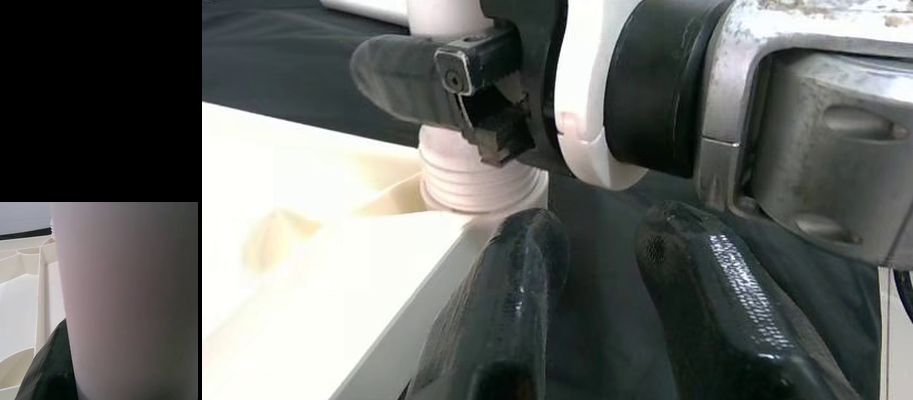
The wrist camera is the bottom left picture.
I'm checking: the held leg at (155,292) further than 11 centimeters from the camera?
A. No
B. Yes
A
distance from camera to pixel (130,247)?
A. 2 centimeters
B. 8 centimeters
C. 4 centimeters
C
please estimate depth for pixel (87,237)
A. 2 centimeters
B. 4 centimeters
B
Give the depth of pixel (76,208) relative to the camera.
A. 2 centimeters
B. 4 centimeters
B
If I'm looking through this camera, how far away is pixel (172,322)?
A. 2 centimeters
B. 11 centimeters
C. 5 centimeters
C
